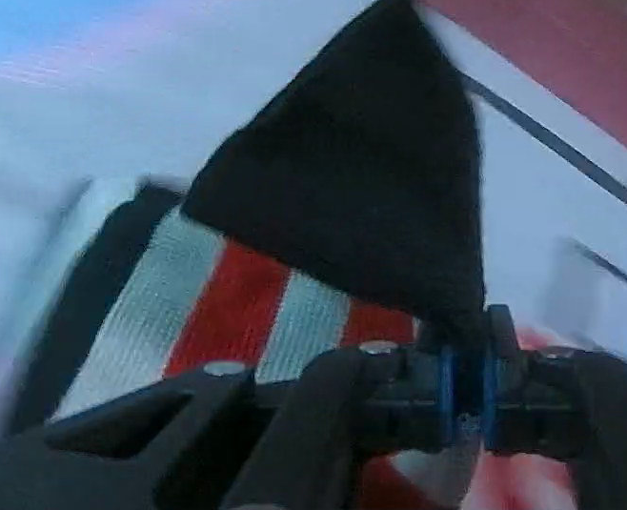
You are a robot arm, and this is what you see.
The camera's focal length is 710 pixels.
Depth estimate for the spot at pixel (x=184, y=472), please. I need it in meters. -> 0.079 meters
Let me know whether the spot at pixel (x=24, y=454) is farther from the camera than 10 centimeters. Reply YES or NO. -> NO
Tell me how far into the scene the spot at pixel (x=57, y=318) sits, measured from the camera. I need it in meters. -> 0.208 meters
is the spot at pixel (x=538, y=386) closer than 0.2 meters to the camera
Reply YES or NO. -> YES
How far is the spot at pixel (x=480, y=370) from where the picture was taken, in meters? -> 0.114 meters
